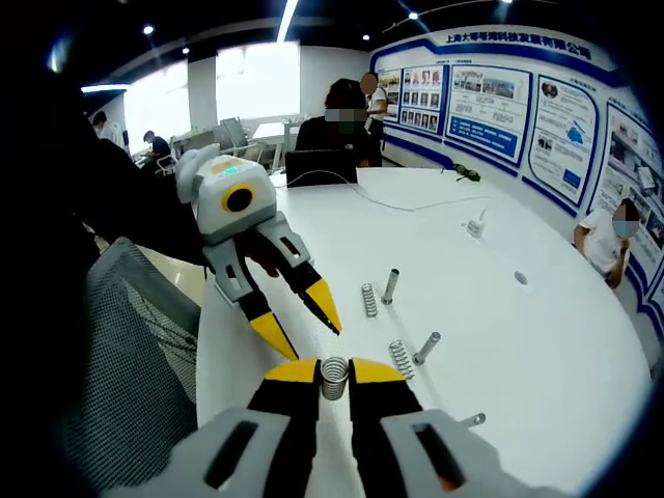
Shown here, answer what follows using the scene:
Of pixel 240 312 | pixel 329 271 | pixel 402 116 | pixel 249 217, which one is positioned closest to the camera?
pixel 249 217

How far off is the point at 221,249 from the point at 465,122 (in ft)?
9.557

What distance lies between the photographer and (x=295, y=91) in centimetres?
350.2

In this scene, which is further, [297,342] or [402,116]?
[402,116]

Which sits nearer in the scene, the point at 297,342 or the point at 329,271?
the point at 297,342

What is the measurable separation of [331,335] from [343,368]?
0.151 m

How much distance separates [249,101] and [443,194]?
448.1 cm

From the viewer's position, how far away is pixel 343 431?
0.168 m

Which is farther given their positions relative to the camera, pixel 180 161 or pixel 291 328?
pixel 291 328

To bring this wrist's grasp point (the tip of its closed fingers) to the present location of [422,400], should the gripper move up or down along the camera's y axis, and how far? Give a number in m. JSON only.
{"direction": "down", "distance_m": 0.099}

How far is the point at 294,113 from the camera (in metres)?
3.814

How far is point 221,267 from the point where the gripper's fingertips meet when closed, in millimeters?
125

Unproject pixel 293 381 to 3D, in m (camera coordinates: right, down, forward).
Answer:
(-0.017, 0.050, 0.077)

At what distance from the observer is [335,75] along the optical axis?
3.471 m

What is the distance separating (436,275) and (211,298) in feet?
1.230

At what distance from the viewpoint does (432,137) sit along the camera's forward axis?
2.613 m

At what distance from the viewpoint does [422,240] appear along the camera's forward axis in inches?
17.12

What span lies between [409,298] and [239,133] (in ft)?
8.747

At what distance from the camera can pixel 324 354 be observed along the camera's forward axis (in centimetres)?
24.2

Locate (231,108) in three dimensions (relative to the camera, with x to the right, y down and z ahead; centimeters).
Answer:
(-210.2, -300.1, 331.9)

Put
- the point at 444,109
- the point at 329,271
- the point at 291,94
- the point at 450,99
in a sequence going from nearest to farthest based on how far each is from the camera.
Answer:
1. the point at 329,271
2. the point at 450,99
3. the point at 444,109
4. the point at 291,94

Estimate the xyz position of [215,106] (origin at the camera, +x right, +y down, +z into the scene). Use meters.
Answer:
(-2.436, -3.041, 3.153)

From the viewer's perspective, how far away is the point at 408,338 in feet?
0.846

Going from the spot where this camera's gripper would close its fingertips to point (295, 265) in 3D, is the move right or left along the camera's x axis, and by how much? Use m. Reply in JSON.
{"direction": "left", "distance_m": 0.039}

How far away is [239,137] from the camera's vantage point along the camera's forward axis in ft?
6.711

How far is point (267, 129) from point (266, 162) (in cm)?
86.2

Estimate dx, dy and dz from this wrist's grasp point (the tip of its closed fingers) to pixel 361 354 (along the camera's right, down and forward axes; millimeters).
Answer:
(27, 54, 115)
